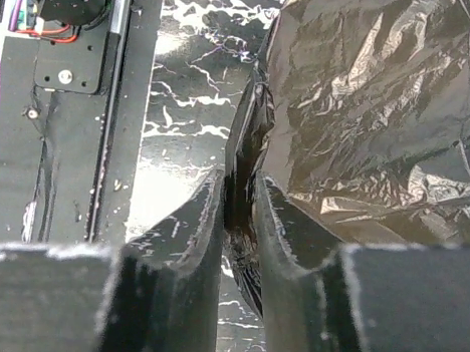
fingertips to the trash bag at (401, 109) = 2.9 inches
